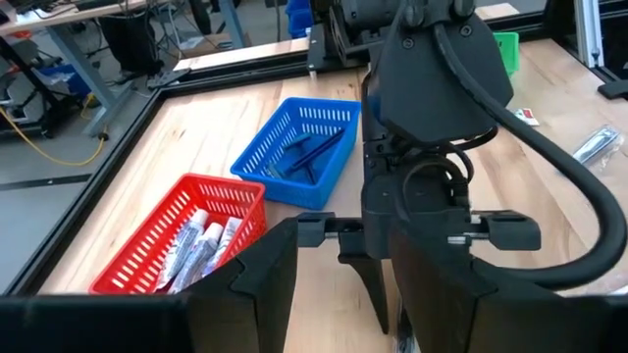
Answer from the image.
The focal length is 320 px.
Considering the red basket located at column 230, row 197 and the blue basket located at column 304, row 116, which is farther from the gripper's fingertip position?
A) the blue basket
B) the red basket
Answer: A
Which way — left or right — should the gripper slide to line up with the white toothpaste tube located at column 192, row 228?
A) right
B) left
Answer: B
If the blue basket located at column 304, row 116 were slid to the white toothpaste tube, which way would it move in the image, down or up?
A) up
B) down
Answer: B
